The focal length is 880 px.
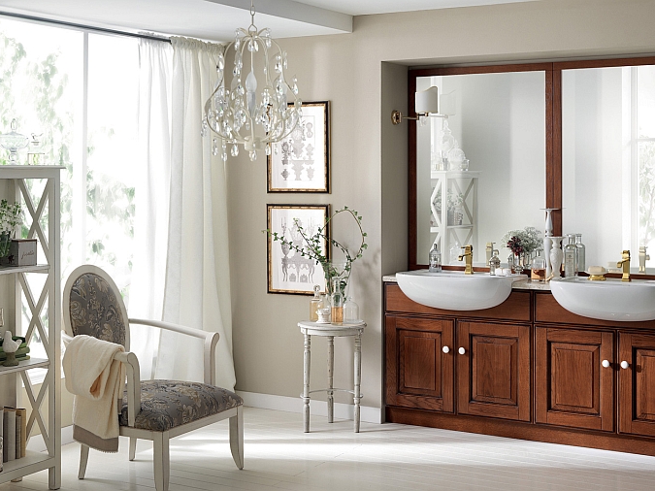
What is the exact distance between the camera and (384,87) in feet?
17.9

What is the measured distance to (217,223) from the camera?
5.87m

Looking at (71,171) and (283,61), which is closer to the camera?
(283,61)

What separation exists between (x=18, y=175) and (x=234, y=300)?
85.9 inches

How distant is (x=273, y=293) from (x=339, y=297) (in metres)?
0.70

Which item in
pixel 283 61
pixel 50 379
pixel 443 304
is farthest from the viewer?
pixel 443 304

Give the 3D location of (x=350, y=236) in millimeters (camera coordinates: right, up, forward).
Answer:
(148, 58, 5570)

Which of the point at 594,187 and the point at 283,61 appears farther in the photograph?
the point at 594,187

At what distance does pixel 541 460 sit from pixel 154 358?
7.80 feet

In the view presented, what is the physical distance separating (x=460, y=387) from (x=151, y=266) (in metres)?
2.02

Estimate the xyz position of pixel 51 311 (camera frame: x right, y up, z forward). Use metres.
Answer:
(-1.34, -0.32, 4.28)

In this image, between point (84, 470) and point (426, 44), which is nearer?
point (84, 470)

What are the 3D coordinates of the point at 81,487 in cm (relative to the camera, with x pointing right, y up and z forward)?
(-120, -118, 428)

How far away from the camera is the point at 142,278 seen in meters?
5.40

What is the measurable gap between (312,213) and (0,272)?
2.19 metres

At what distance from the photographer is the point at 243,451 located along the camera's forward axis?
4.65 m

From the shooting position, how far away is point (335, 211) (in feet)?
18.4

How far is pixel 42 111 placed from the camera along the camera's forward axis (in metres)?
4.92

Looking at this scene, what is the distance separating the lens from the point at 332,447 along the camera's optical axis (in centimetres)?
498

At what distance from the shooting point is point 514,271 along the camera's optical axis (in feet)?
17.6

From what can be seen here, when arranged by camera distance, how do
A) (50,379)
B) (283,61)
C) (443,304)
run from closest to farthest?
(283,61)
(50,379)
(443,304)

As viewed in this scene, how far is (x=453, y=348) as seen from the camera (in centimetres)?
527

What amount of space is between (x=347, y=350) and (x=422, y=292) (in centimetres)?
76
